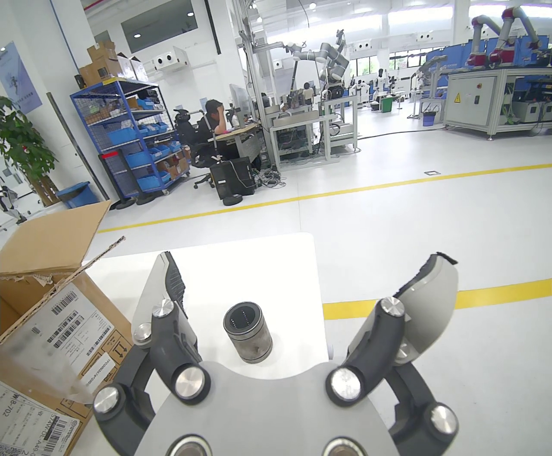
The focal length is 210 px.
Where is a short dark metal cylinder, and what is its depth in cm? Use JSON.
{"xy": [248, 331], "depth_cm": 25.1}
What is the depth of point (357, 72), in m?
5.599
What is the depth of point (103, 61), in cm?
235.9
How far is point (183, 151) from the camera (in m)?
4.397
